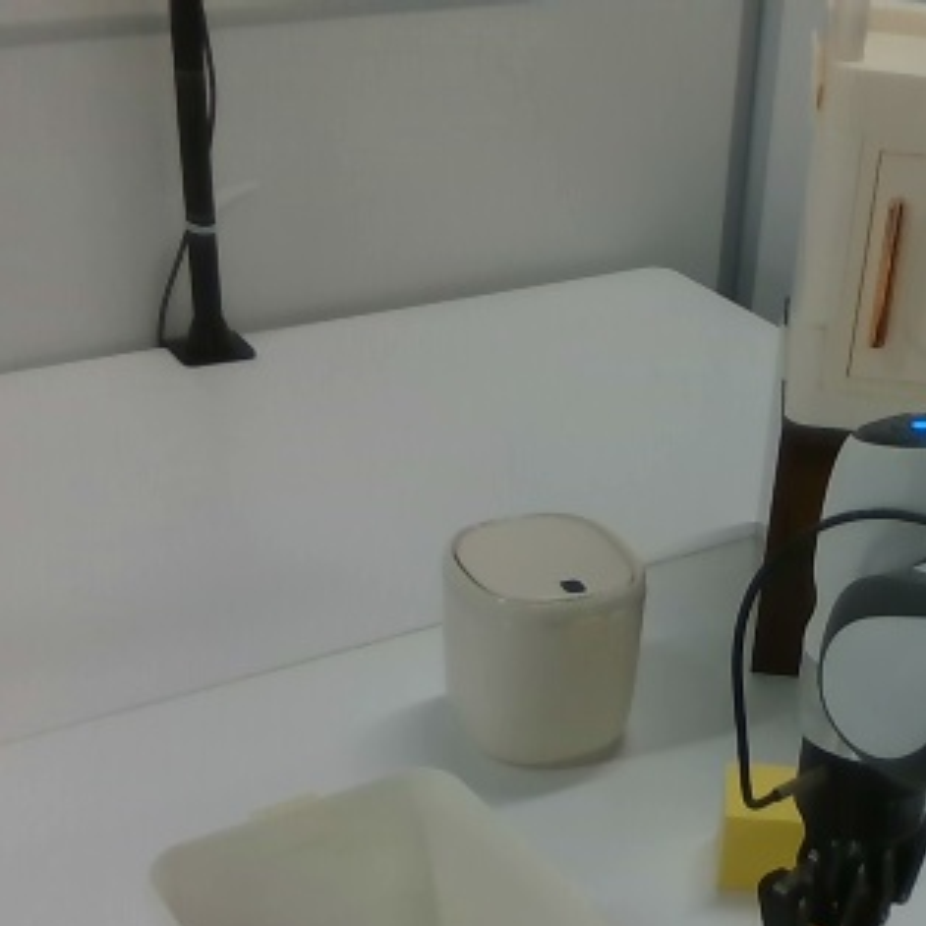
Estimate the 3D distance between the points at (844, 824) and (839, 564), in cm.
15.3
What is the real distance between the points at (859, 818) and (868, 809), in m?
0.007
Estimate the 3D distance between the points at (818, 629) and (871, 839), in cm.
12.3
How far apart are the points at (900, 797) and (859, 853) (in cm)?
5.6
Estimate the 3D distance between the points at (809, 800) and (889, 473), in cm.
20.3
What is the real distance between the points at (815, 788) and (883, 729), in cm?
18.5
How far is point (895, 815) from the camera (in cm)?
98.0
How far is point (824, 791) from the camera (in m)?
0.979
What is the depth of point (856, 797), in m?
0.971
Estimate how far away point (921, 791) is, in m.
0.986
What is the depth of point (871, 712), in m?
0.804
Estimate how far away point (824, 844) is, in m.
0.993
